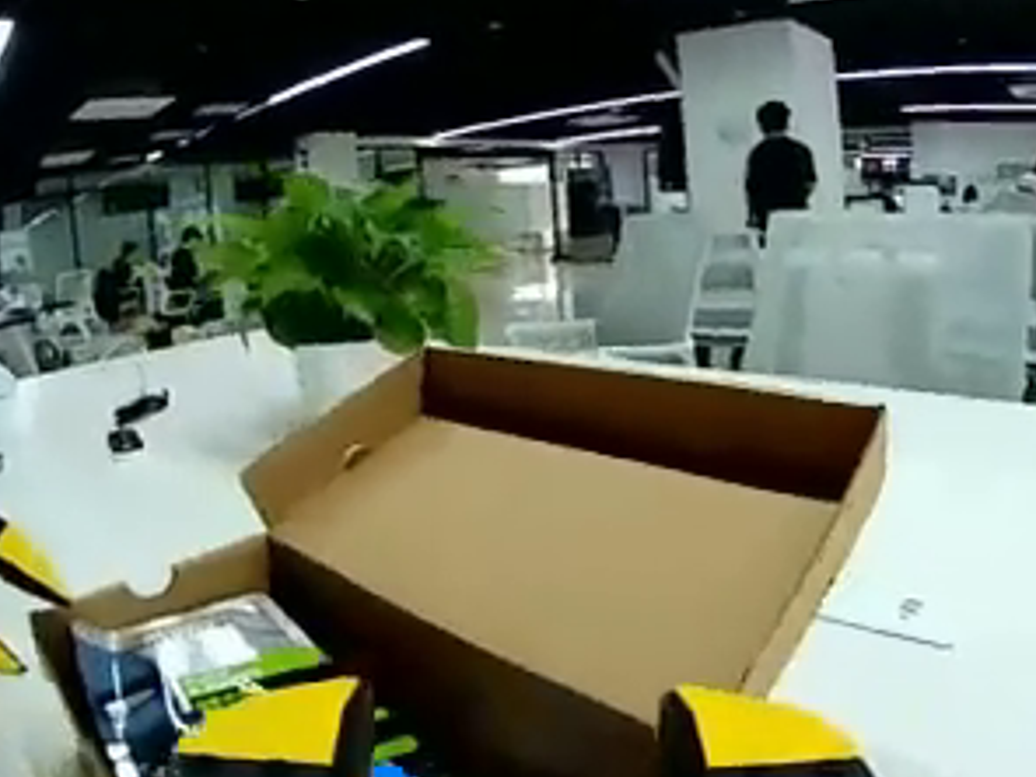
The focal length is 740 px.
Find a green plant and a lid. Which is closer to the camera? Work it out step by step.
Green plant: pixel (341, 260), depth ≈ 81.0 cm
Lid: pixel (621, 530), depth ≈ 32.8 cm
Depths: 32.8 < 81.0
Closer to the camera: lid
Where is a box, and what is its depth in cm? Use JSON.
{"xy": [526, 540], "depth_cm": 34.1}
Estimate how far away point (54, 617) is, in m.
0.312
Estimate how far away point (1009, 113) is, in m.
4.448
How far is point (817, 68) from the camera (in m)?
4.863
